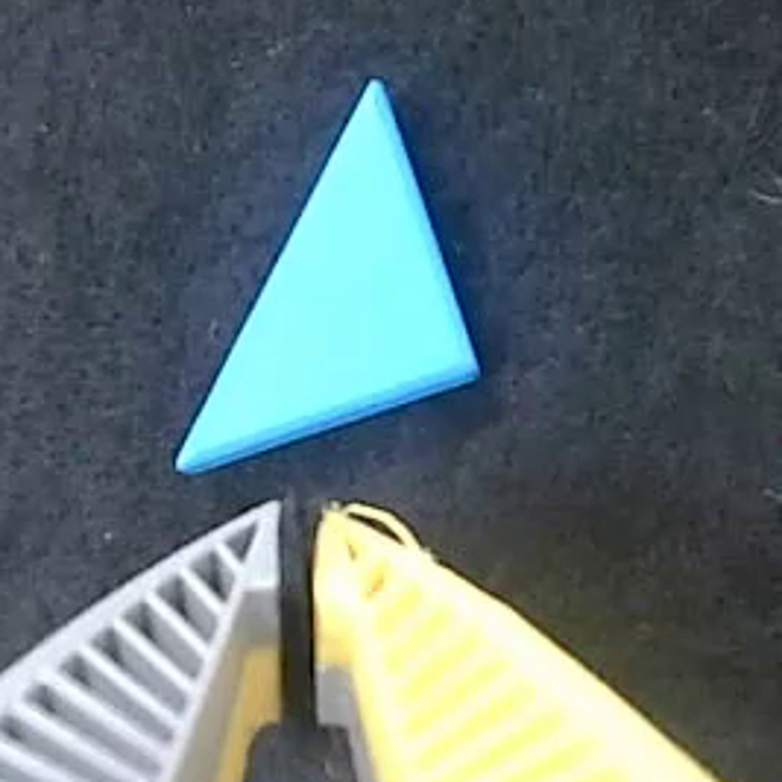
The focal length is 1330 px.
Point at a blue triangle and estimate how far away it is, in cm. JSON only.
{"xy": [341, 300], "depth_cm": 13.9}
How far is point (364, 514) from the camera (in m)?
0.14
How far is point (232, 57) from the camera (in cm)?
15.4
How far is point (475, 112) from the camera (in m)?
0.15
